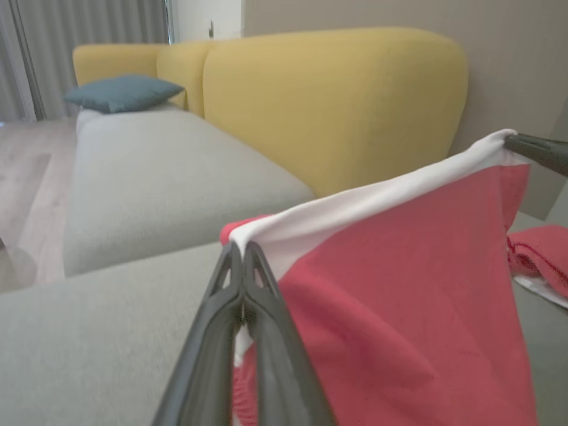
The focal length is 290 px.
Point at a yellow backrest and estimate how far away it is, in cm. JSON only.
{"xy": [339, 99], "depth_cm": 63.1}
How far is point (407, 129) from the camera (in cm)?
60.3
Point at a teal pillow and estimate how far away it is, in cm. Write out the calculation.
Location: (132, 92)
Edge pixels: (64, 98), (183, 89)
Apparent size = sqrt((183 - 64)^2 + (98 - 89)^2) = 119 px
Physical size: about 64.7 cm
Distance from the camera = focal length * physical size / apparent size = 290 * 64.7 / 119 = 157.7 cm
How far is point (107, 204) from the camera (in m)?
0.58
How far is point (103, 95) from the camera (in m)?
1.43
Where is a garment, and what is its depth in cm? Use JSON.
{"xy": [561, 280], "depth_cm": 31.3}
